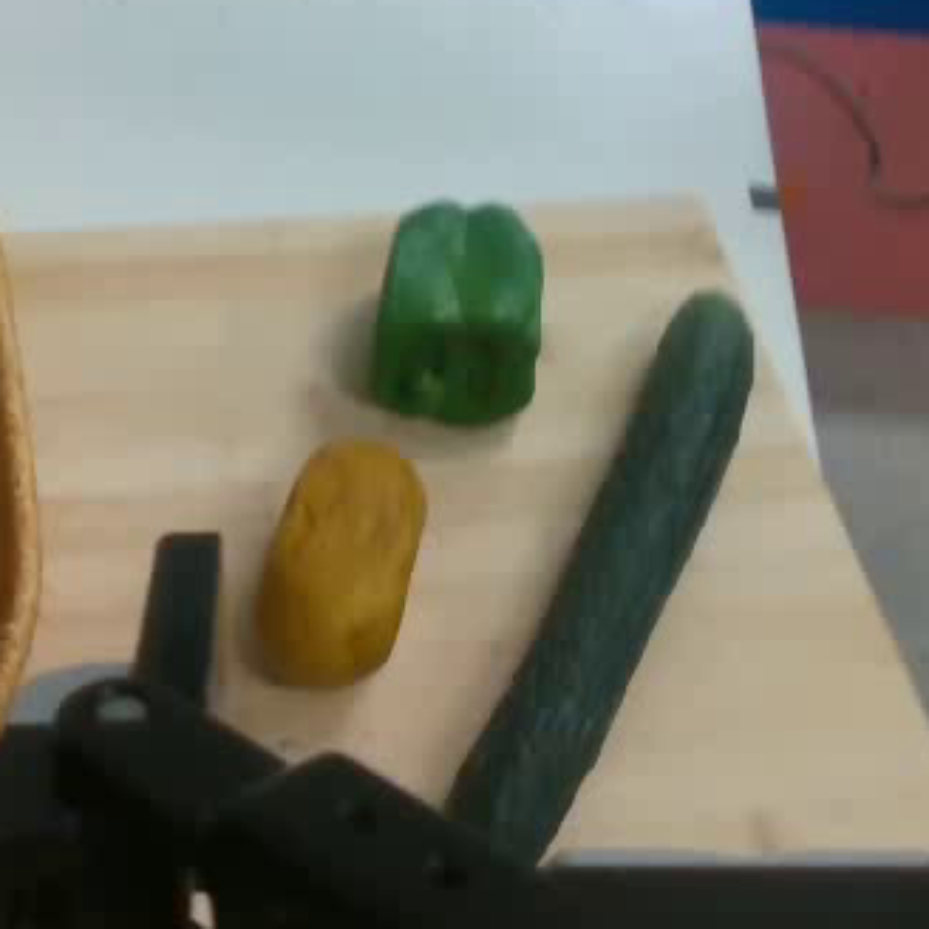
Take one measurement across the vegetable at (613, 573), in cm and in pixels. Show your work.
Actual size ≈ 3.3 cm
Edge pixels: (573, 555), (663, 597)
Size in pixels = √((663 − 573)² + (597 − 555)²) = 99 px
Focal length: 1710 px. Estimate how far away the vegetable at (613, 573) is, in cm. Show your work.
Depth = focal length × actual size ÷ size in pixels = 1710 × 3.3 ÷ 99 = 57.0 cm
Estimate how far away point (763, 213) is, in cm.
76.5
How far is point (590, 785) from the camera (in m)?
0.566
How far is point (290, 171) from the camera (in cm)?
76.1
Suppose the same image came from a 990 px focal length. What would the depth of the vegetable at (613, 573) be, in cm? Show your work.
Depth = focal length × actual size ÷ size in pixels = 990 × 3.3 ÷ 99 = 33.0 cm
